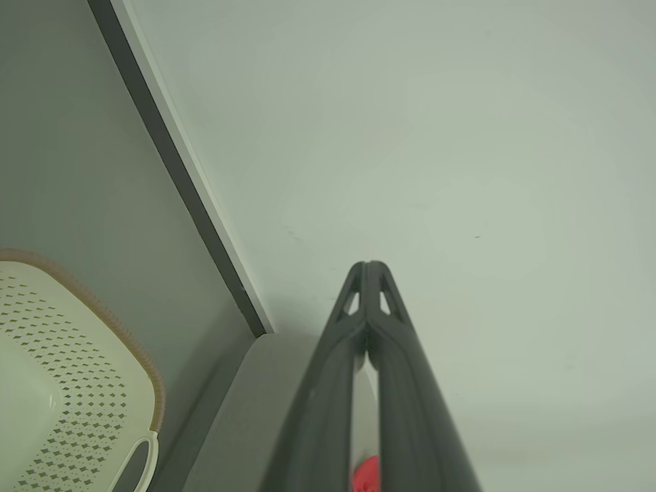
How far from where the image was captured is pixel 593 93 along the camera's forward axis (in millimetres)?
452

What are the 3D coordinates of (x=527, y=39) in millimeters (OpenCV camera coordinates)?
(284, -295, 434)

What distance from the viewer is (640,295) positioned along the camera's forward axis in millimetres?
627

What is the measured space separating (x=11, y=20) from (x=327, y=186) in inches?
19.07

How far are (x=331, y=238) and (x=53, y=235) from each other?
43.7 cm

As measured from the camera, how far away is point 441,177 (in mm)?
576

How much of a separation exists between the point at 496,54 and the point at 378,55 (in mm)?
172

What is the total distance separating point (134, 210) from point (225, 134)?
0.205 m

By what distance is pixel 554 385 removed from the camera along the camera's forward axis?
842 millimetres

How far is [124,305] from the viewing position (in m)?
0.578

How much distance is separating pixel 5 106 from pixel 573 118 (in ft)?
2.582

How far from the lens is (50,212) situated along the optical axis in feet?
1.559

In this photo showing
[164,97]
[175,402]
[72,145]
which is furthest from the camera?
[175,402]

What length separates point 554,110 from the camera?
47.7 cm

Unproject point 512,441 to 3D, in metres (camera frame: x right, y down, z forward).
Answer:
(0.597, 0.636, 1.030)

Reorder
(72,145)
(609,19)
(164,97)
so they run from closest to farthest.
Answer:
(609,19) < (72,145) < (164,97)

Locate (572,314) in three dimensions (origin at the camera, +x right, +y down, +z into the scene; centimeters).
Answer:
(54.7, 15.6, 69.5)

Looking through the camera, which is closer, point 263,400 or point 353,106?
point 353,106

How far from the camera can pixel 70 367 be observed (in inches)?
17.33

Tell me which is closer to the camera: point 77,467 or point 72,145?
point 77,467

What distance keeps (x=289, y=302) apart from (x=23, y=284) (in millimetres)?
530

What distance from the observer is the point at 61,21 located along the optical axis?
1.605 feet

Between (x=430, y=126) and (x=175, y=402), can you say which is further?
(x=175, y=402)
